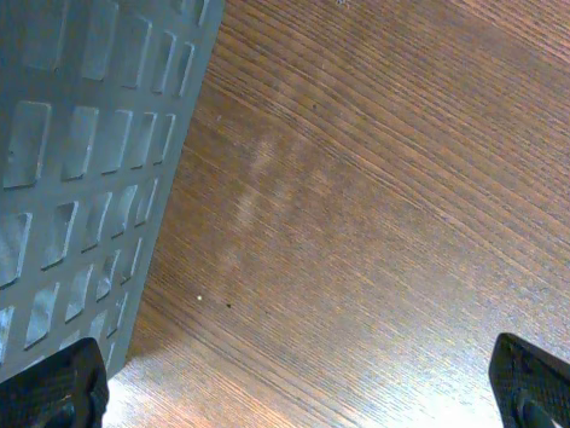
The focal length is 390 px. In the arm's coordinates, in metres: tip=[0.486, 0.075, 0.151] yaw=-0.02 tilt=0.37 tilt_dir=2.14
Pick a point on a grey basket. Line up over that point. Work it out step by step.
Grey basket: pixel (58, 82)
Spot straight below the gripper: (350, 236)
Offset right in the image ≈ -0.075 m
Offset up in the image ≈ 0.070 m
Image right, in the arm's axes = (cos(yaw), sin(yaw)) = (cos(-0.02), sin(-0.02)) = (1.000, -0.020)
Image up, in the arm's axes = (-sin(yaw), cos(yaw)) = (0.020, 1.000)
Move = offset right · image right + offset up · image up = -0.075 · (1.000, -0.020) + 0.070 · (0.020, 1.000) = (-0.074, 0.072) m
Target = tip + move = (0.486, 0.075) + (-0.074, 0.072) = (0.412, 0.147) m
Length of the move = √((-0.074)² + 0.072²) = 0.103 m
Lined up already (within 0.02 m)? 0.103 ≥ 0.02, so no
